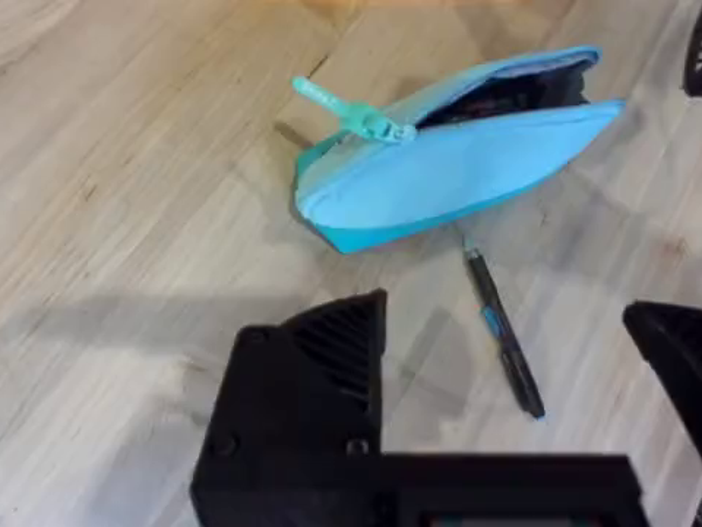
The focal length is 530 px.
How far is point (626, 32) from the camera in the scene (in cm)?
48.4

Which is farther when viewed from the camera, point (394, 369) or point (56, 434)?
point (394, 369)

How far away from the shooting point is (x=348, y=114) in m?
0.30

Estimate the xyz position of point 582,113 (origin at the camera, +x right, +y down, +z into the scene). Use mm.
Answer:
(143, -93, 321)

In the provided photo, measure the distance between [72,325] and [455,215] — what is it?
0.823 feet

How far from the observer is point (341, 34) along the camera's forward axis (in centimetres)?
40.3

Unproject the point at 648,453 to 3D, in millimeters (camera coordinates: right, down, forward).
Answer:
(237, 151, 408)

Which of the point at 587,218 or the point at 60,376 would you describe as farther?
the point at 587,218

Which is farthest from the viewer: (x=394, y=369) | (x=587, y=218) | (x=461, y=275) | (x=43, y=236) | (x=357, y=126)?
(x=587, y=218)

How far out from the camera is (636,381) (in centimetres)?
41.7

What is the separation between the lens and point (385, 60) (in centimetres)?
40.9

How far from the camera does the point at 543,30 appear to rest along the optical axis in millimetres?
457

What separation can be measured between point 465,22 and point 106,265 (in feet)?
1.08

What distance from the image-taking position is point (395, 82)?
40.8 cm

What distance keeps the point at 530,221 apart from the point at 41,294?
1.114ft

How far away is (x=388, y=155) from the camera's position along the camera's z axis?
0.30m

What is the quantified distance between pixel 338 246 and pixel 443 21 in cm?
21.4

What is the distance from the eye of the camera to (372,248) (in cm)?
37.9

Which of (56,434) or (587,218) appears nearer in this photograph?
(56,434)

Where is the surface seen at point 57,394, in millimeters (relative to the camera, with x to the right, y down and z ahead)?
(-165, 74, 313)

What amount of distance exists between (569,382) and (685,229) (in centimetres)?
19.1

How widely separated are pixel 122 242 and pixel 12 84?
0.11 m

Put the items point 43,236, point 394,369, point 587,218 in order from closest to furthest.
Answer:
point 43,236 < point 394,369 < point 587,218
